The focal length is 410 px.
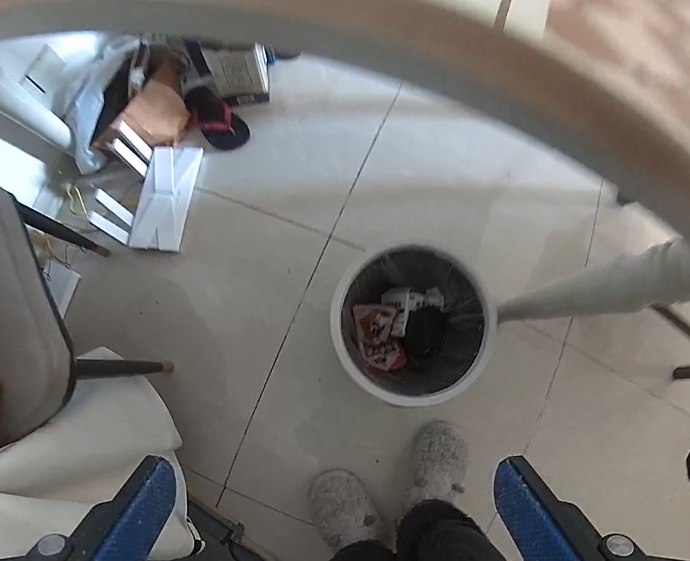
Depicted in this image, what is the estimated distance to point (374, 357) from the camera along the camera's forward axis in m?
0.75

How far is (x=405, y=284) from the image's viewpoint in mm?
739

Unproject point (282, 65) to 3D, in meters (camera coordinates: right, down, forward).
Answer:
(-0.161, -0.587, 0.987)

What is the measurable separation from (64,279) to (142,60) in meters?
0.54

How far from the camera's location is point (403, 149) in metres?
0.93

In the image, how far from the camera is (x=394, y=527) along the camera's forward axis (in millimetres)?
748

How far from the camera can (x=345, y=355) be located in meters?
0.57

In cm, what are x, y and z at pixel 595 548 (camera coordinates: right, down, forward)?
(5.5, 5.4, 6.1)

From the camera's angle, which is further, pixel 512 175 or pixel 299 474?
pixel 512 175

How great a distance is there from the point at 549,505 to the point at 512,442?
33.07 inches

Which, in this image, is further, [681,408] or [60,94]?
[681,408]

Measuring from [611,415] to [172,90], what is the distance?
4.327 ft

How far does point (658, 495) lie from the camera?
763 mm

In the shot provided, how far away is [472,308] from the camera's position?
634mm

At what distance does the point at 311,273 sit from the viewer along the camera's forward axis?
86.2 centimetres

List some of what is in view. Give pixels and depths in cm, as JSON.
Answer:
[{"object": "round white bin", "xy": [346, 356], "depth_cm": 56.9}, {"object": "red snack wrapper", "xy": [377, 338], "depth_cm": 73.6}, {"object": "small white carton", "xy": [404, 301], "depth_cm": 69.7}]

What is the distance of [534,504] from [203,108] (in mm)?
1052
